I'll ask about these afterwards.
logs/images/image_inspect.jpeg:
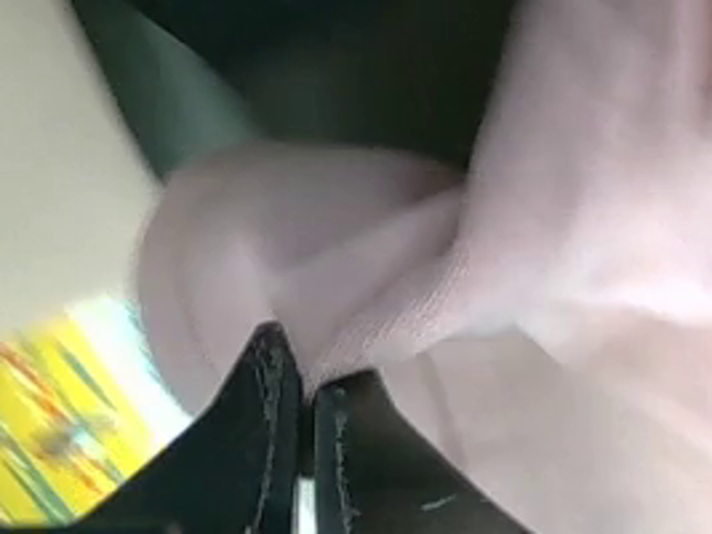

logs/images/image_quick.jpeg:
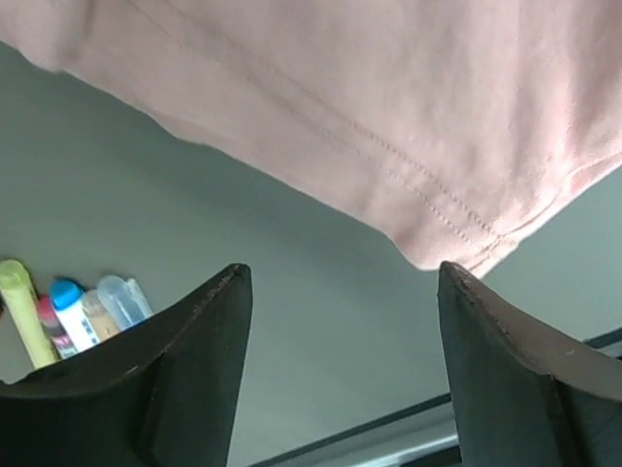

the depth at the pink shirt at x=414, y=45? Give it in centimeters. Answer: 13.1 cm
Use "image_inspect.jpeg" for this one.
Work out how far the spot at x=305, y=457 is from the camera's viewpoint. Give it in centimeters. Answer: 9.9 cm
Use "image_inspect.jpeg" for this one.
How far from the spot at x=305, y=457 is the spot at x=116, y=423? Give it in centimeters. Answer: 20.0 cm
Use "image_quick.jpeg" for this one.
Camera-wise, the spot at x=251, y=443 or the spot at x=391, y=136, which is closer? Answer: the spot at x=391, y=136
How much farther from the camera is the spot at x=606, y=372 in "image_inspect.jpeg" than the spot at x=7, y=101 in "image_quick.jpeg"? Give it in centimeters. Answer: 11.4 cm
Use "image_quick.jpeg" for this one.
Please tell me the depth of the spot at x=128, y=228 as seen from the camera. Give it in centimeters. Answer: 19.9 cm
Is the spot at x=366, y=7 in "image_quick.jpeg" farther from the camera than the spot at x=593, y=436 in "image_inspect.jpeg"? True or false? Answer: false
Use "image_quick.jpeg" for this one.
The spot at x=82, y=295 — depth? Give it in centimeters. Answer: 22.8 cm
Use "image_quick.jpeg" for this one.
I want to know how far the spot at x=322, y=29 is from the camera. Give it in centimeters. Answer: 13.1 cm
